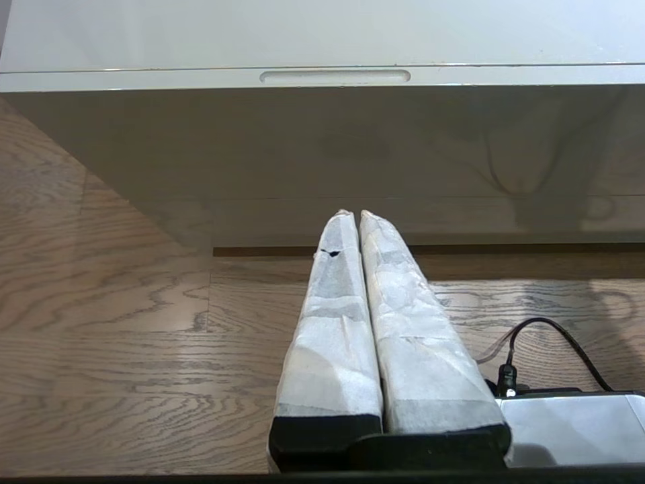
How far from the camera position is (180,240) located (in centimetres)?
78.6

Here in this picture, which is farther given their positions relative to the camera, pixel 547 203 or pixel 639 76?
pixel 547 203

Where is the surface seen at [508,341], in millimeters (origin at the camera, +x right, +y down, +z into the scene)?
(376, 200, 871)

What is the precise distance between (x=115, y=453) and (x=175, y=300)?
30.8cm

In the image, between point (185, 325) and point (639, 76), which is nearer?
point (639, 76)

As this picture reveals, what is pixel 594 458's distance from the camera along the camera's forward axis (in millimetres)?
578

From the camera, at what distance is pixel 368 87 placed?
13.82 inches

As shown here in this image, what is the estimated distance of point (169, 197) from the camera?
578mm

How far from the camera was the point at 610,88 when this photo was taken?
0.354m

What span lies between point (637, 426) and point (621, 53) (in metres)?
0.517

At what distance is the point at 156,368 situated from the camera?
2.810 ft

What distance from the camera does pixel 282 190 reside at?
1.828 feet

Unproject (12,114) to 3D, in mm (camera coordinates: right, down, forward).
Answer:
(-718, -295, 999)

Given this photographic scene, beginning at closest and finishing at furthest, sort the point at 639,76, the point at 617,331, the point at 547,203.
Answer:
the point at 639,76 → the point at 547,203 → the point at 617,331

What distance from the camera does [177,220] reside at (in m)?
0.674

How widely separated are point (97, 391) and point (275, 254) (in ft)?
1.455

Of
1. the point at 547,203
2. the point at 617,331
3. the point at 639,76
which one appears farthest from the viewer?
the point at 617,331

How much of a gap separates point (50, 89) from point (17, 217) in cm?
74.3

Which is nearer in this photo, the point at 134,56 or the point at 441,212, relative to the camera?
the point at 134,56

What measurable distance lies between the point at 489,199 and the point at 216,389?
2.005 feet

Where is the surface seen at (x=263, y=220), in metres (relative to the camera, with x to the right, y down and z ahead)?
(-0.090, -0.032, 0.674)

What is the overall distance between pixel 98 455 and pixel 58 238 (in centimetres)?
45.1

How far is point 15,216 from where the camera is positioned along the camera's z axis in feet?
3.078
